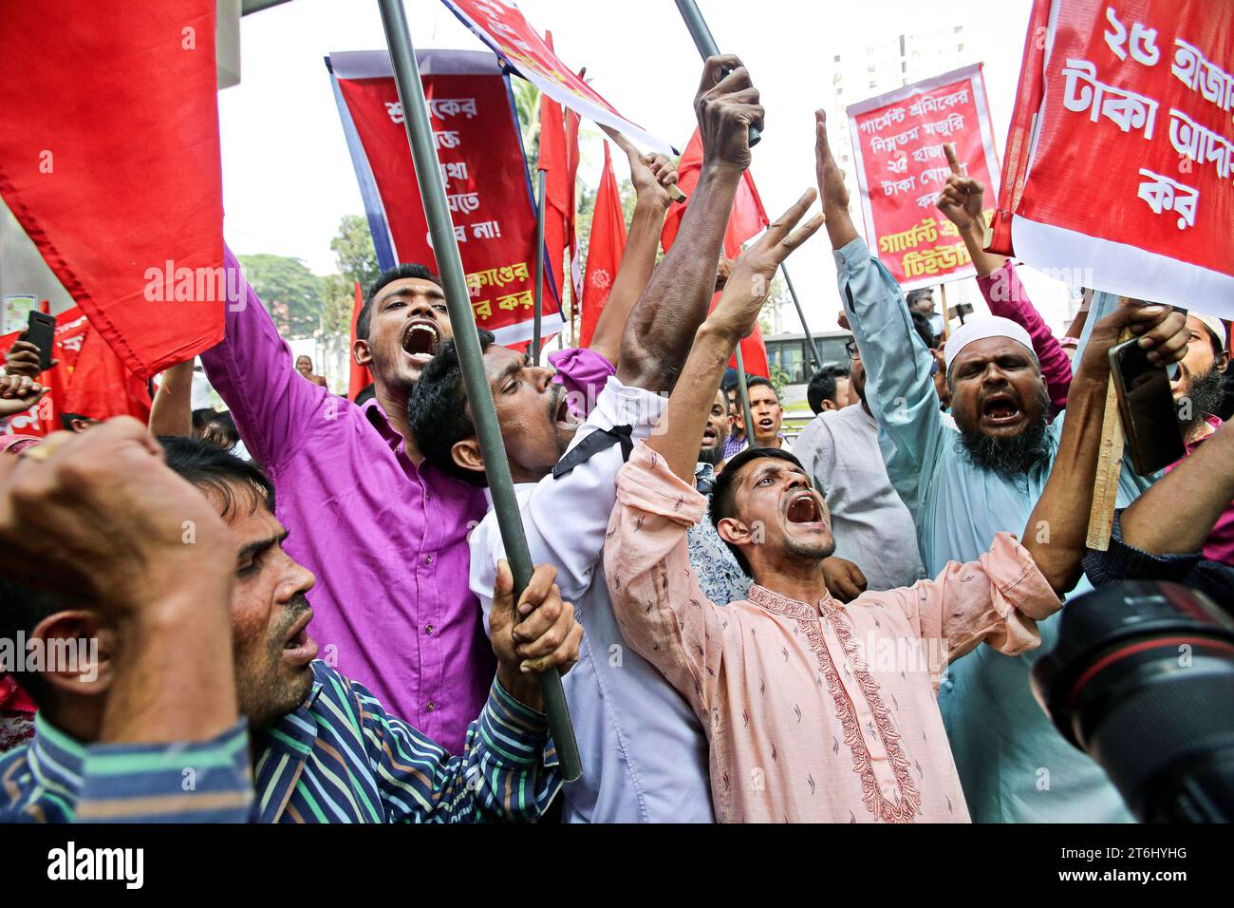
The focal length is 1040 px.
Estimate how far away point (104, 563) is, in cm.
82.3
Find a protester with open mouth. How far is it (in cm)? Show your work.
Pixel: (974, 506)
Edge pixels: (821, 111), (1053, 818)
Size in pixels = √((1053 − 821)² + (818 − 111)²) = 744 px
Actual size ≈ 130.8 cm
Distance from the camera = focal length × actual size / size in pixels = 1040 × 130.8 / 744 = 182.8 cm
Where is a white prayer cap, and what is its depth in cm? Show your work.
Pixel: (983, 332)
Edge pixels: (946, 341), (1027, 331)
Size in pixels = √((1027 − 946)² + (341 − 331)²) = 82 px
Actual size ≈ 15.6 cm
Distance from the camera = focal length × actual size / size in pixels = 1040 × 15.6 / 82 = 197.9 cm
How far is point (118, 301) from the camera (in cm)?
130.2
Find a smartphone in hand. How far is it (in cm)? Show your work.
Pixel: (1146, 409)
Edge pixels: (1127, 341), (1163, 468)
Size in pixels = √((1163 − 1127)² + (468 − 341)²) = 132 px
Actual size ≈ 17.3 cm
Distance from the camera = focal length × actual size / size in pixels = 1040 × 17.3 / 132 = 136.3 cm
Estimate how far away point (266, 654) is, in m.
1.11
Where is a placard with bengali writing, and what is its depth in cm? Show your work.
Pixel: (463, 177)
Edge pixels: (383, 56), (547, 335)
Size in pixels = √((547 − 383)² + (335 − 56)²) = 324 px
Actual size ≈ 73.0 cm
Distance from the camera = focal length × actual size / size in pixels = 1040 × 73.0 / 324 = 234.3 cm
